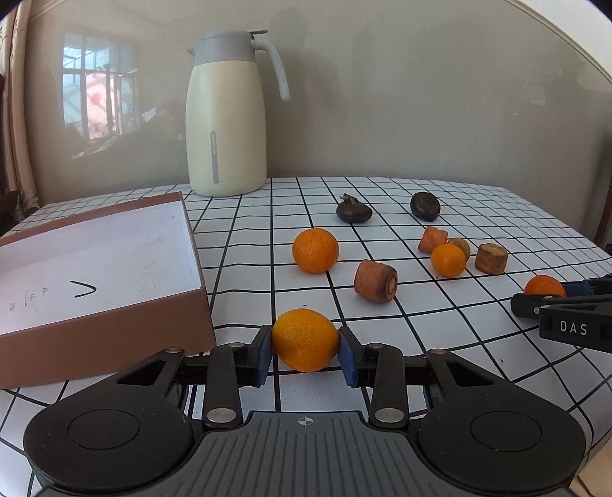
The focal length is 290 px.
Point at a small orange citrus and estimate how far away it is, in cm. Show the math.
Position in the image: (305, 339)
Edge pixels: (274, 325), (335, 355)
Size in the image = sqrt((335 - 274)^2 + (355 - 325)^2) = 68 px
Physical size ≈ 3.3 cm
Depth = focal length * physical size / size in the image = 290 * 3.3 / 68 = 14.1 cm
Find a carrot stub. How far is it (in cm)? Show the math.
Position in the image: (375, 281)
Edge pixels: (354, 276), (396, 288)
Size in the image = sqrt((396 - 354)^2 + (288 - 276)^2) = 44 px
Physical size ≈ 3.3 cm
Depth = focal length * physical size / size in the image = 290 * 3.3 / 44 = 21.8 cm
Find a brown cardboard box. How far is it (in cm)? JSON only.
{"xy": [115, 264], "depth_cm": 24.7}
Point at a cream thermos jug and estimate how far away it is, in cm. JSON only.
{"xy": [226, 119], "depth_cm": 37.2}
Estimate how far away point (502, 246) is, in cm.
30.4
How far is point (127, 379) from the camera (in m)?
0.072
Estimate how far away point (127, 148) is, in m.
0.488
